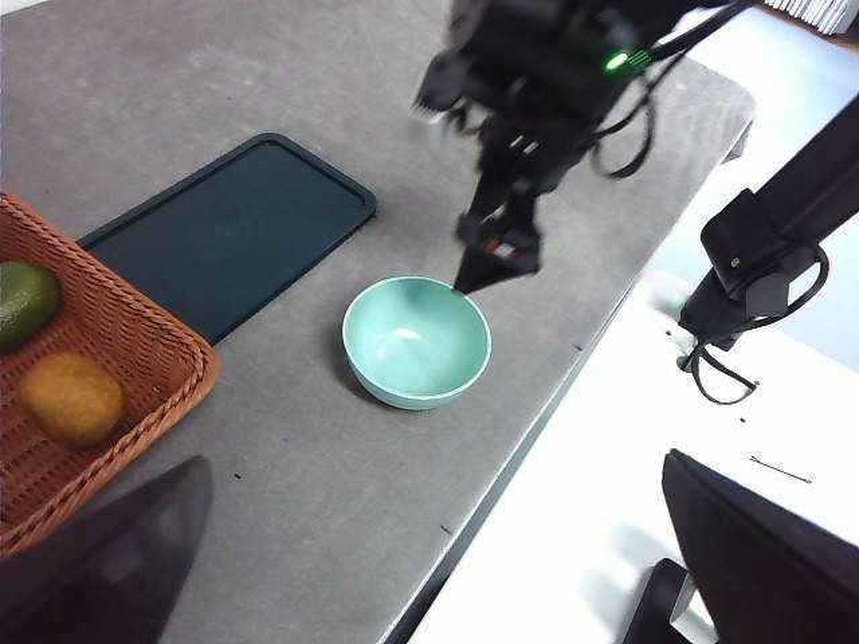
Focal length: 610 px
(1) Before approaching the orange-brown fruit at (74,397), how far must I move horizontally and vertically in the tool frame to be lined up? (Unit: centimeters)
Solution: left: 24.4 cm, down: 11.8 cm
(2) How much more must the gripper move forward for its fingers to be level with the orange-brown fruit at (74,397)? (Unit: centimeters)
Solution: about 25.9 cm
